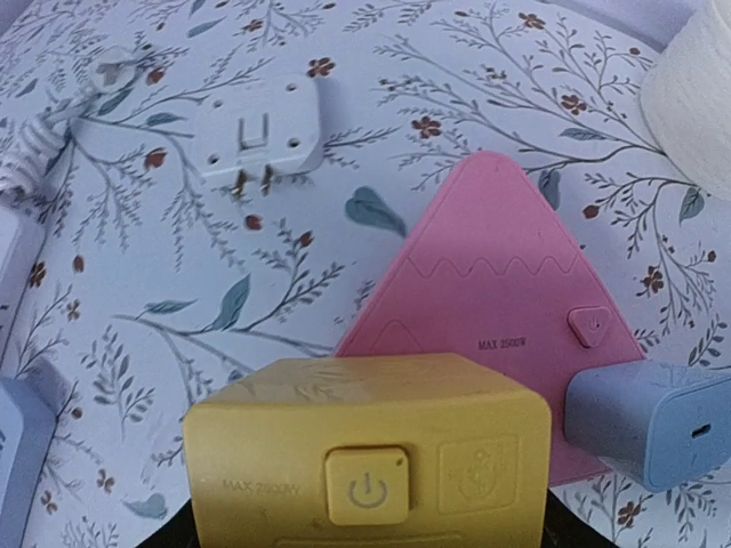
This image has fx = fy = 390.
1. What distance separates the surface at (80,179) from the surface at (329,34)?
0.181 meters
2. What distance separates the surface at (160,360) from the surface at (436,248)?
0.135 meters
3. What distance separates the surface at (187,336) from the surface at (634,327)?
0.207 meters
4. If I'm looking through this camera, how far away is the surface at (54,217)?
0.189 meters
